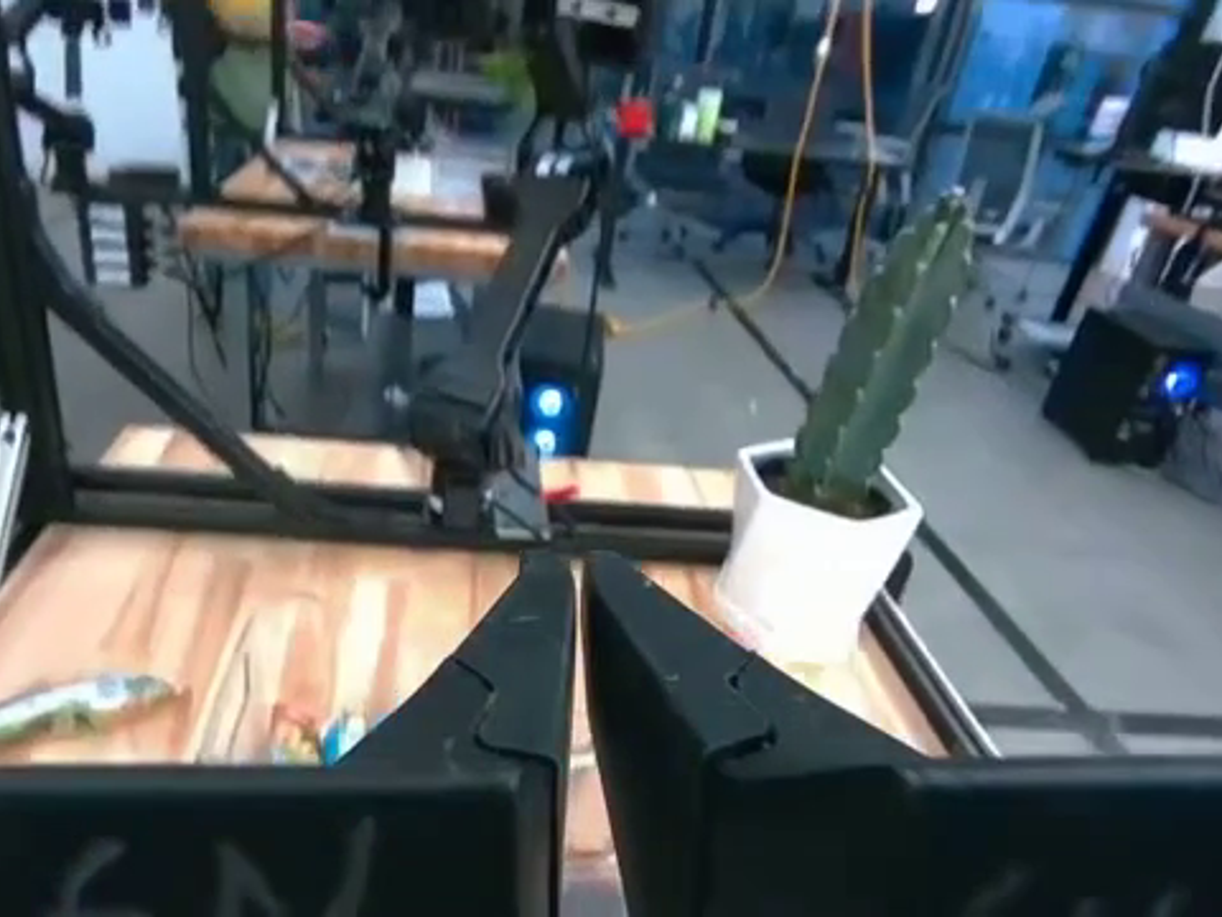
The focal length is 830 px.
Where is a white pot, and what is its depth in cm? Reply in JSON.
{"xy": [810, 561], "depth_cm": 62.6}
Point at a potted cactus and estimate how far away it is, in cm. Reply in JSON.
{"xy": [828, 513], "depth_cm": 60.4}
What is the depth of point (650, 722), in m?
0.076
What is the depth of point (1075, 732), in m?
1.835
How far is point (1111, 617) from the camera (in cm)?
224.8
